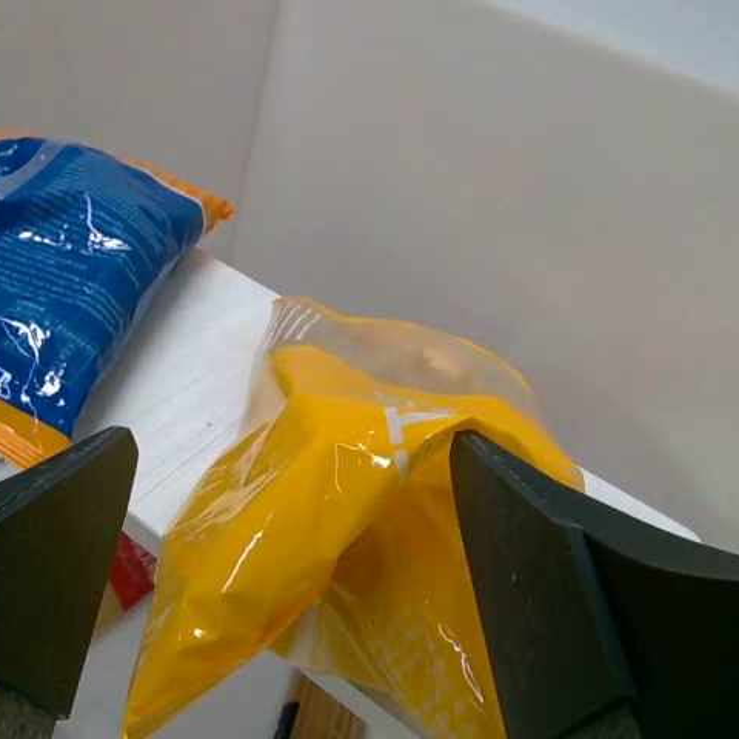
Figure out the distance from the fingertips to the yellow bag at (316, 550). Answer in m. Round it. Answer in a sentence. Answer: The yellow bag sits 0.03 m from the gripper's fingertips.
